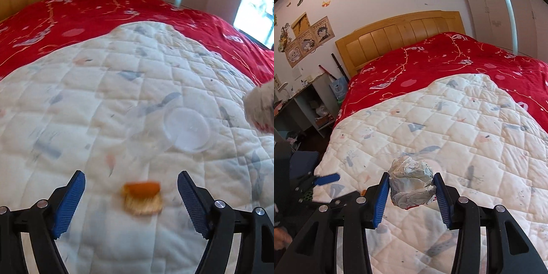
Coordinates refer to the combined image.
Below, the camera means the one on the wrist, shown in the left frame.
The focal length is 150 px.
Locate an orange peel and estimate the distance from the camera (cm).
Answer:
[142, 200], 16.0 cm

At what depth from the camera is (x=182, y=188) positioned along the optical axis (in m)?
0.110

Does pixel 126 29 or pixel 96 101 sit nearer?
pixel 96 101

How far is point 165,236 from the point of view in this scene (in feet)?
0.464

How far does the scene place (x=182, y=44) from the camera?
450 mm

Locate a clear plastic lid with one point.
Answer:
(186, 130)

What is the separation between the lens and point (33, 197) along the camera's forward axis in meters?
0.134

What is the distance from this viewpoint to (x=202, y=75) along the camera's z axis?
0.337 metres

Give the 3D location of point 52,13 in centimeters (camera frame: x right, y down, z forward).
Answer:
(-57.3, -85.7, 67.4)

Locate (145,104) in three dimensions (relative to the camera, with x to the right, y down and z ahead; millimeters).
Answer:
(15, -54, 251)

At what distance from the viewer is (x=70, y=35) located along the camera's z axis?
41.7 cm

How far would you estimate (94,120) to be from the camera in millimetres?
219

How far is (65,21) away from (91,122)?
73.0cm

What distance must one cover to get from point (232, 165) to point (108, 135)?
0.624 ft

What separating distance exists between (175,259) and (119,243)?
0.064 metres

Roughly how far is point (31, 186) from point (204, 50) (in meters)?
0.604

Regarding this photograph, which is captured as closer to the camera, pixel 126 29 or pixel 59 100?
pixel 59 100

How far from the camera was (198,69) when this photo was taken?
355mm

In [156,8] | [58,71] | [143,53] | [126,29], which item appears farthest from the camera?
[156,8]
